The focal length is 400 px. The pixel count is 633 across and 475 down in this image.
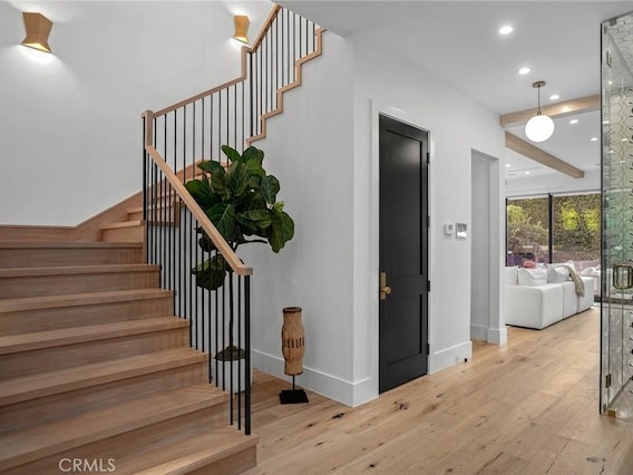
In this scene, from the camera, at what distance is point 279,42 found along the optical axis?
13.9ft

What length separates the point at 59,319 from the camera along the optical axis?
8.68 ft

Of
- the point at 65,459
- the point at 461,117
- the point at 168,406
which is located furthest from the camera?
the point at 461,117

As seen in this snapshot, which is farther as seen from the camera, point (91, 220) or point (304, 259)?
point (91, 220)

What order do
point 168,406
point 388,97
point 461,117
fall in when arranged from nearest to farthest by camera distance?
point 168,406, point 388,97, point 461,117

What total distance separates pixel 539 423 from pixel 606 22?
2969 millimetres

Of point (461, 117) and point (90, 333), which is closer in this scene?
point (90, 333)

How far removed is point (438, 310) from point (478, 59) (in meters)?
2.39

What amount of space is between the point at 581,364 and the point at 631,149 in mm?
2394

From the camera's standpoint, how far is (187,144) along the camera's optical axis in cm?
510

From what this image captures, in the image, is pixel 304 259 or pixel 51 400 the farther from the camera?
pixel 304 259

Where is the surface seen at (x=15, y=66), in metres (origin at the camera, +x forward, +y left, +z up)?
(3.95, 2.92, 1.66)

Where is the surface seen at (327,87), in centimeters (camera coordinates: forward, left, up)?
(333, -9, 126)

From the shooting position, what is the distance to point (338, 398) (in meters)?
3.17

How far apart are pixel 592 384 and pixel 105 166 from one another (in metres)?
5.36

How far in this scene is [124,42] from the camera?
4656 mm

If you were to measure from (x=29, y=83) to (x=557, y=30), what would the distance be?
4834 millimetres

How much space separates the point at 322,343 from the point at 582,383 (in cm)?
239

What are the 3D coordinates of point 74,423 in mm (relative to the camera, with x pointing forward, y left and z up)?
(2097, 1252, -960)

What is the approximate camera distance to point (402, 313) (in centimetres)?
355

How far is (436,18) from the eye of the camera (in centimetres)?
292

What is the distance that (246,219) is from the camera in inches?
121

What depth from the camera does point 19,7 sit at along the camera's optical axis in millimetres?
3980
